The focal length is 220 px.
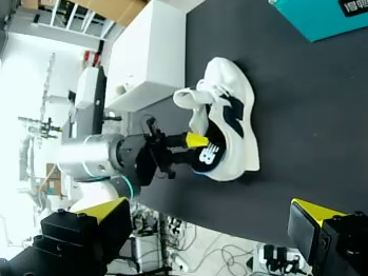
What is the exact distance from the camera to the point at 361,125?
285 mm

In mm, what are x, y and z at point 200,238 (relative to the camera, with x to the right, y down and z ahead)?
(118, 819, 1682)

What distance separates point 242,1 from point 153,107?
1.620 ft

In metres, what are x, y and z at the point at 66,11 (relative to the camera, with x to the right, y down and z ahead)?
(-2.695, -2.707, 3.864)

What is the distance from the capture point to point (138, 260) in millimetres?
1852

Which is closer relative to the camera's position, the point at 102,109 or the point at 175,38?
the point at 175,38

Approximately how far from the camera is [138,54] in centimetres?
67.7

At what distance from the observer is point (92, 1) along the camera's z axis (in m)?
2.952

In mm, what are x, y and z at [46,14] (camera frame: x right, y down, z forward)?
(-3417, -2844, 4011)

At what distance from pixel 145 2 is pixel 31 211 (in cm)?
328.6

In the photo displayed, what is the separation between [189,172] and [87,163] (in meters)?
0.288

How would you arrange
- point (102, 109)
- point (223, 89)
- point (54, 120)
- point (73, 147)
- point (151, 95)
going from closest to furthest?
point (223, 89)
point (73, 147)
point (151, 95)
point (102, 109)
point (54, 120)

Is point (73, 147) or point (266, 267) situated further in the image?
point (266, 267)

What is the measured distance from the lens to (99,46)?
4.982 metres

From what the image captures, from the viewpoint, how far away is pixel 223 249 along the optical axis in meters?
1.490

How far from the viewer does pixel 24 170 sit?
4.257 ft

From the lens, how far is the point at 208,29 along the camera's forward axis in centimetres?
61.7

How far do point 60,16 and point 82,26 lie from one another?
0.704 metres

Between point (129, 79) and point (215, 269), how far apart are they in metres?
1.503

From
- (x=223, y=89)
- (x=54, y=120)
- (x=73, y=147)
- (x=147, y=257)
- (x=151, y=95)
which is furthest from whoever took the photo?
(x=54, y=120)

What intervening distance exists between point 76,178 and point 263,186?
44.8 cm

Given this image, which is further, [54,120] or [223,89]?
[54,120]

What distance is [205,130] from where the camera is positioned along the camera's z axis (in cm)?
46.5
